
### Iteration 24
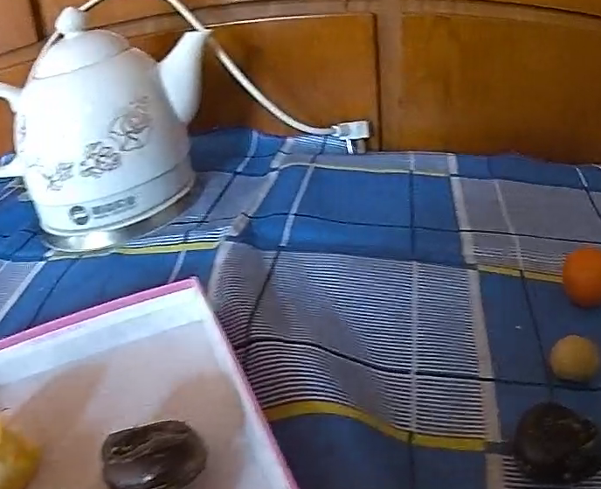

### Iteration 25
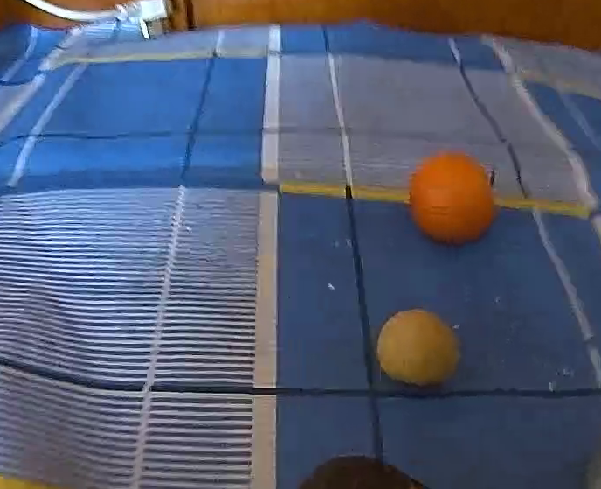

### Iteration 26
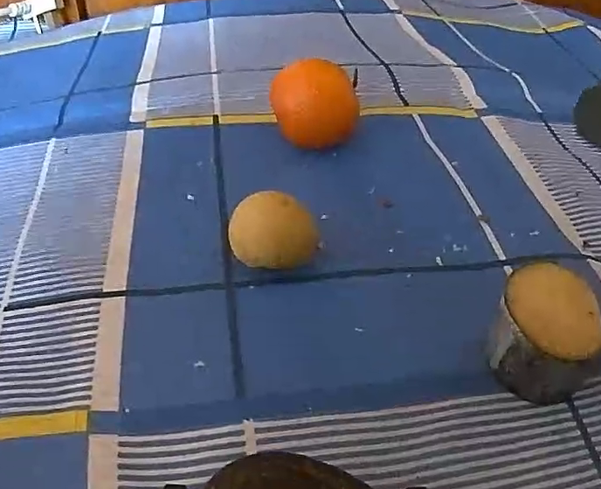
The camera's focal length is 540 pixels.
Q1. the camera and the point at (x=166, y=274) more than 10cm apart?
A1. yes

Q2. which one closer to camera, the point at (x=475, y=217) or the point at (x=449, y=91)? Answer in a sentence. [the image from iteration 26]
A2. Comparing the point at (x=475, y=217) and the point at (x=449, y=91), the smaller distance from the camera belongs to the point at (x=475, y=217).

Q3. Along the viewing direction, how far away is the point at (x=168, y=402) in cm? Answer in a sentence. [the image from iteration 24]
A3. In camera coordinates, the point at (x=168, y=402) has a depth of 26.5cm.

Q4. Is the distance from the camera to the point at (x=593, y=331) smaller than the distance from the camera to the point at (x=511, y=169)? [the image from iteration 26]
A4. yes

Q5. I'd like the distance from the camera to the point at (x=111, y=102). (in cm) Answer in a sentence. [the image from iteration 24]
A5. Looking through the camera, the point at (x=111, y=102) is about 39.1cm away.

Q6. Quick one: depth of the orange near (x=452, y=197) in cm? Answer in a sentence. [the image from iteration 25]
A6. Relative to the camera, the orange near (x=452, y=197) sits at a depth of 21.7cm.

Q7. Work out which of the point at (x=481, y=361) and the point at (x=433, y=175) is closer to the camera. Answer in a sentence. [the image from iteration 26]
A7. Of the point at (x=481, y=361) and the point at (x=433, y=175), the lower depth value goes to the point at (x=481, y=361).

